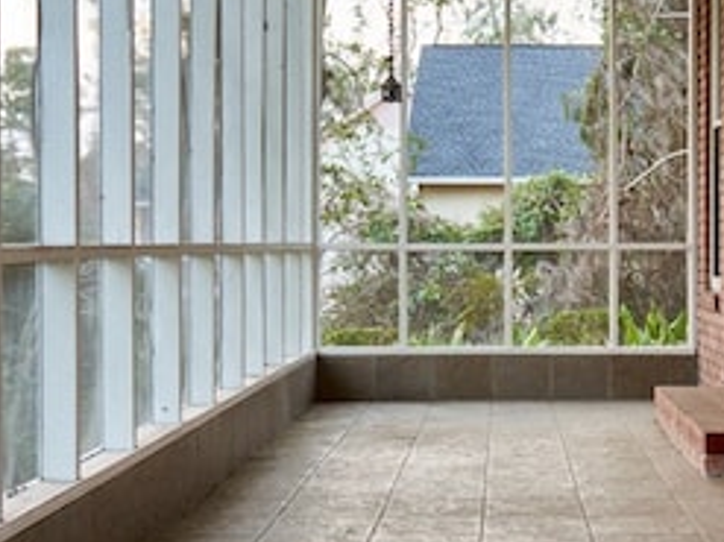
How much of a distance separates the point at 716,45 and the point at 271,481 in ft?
13.5

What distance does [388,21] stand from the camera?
10.7m

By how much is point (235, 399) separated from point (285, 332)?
2.31m

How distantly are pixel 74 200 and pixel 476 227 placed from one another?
6.24m

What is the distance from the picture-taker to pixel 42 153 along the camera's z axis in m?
4.66

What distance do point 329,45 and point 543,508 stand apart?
5.50 m

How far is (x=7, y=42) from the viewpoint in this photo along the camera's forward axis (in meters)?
4.31

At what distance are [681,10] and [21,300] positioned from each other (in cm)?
701

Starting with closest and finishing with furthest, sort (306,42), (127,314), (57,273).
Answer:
(57,273)
(127,314)
(306,42)

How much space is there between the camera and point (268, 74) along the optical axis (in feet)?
28.3

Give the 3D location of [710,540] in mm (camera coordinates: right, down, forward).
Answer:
(1088, 845, 5049)

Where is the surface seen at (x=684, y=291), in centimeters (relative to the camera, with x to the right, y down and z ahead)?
(209, 13, 1053)

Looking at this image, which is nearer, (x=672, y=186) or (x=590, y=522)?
(x=590, y=522)

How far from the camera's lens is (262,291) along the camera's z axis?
28.0 ft

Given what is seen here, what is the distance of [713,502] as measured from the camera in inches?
229

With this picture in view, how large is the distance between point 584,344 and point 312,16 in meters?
2.71

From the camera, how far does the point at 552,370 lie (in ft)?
34.3

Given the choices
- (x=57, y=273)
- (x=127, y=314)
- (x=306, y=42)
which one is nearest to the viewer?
(x=57, y=273)

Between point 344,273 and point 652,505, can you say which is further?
point 344,273

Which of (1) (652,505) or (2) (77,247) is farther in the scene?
(1) (652,505)

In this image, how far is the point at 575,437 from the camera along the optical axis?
8.16m

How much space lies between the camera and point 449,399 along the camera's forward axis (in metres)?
10.4

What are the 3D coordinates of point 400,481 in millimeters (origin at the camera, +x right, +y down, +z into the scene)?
(155, 853, 6655)
